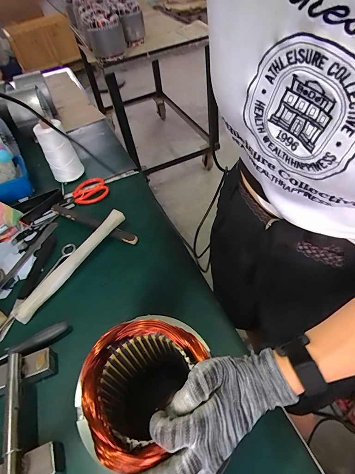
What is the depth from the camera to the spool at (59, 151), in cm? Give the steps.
Edge pixels: (39, 120), (70, 182)
Physical size across the line of sight ≈ 19.8 cm
Size in the image = √((70 − 39)² + (182 − 120)²) = 69 px
Focal length ≈ 280 px
Distance = focal length × physical size ÷ size in the image = 280 × 19.8 ÷ 69 = 80.3 cm
